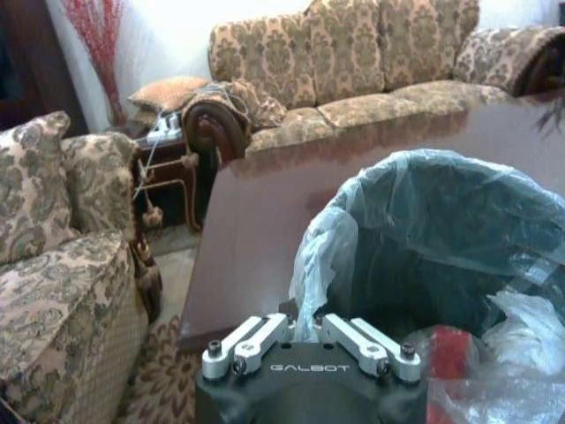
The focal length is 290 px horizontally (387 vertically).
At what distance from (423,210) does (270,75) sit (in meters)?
2.034

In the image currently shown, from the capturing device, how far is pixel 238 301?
604 mm

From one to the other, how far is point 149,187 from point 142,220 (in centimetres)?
41.0

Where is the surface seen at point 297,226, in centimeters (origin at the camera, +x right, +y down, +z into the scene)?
(3.5, 2.6, 79.8)

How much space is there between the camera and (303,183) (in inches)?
40.07

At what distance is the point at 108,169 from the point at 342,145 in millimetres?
971

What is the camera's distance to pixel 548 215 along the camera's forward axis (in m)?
0.230

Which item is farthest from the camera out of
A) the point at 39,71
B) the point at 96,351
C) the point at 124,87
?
the point at 124,87

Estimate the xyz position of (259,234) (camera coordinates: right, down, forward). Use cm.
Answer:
(-7.3, 4.3, 79.6)

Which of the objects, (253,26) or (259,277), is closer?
(259,277)

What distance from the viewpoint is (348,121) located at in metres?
1.705

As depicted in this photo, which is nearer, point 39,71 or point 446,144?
point 446,144

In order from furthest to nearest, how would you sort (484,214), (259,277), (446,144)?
(446,144)
(259,277)
(484,214)

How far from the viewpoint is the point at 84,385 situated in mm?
829

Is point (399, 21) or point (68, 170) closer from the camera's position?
point (68, 170)

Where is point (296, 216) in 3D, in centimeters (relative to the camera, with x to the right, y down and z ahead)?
(3.1, 0.7, 84.1)

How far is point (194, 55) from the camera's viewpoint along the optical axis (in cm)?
237.4

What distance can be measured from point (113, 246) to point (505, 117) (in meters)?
1.619

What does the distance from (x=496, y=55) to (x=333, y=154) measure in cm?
148.2

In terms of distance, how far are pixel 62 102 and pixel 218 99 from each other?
146.4 centimetres

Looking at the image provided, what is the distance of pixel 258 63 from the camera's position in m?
2.123

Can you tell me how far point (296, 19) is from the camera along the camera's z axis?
6.981ft

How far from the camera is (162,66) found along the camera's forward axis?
2.379m
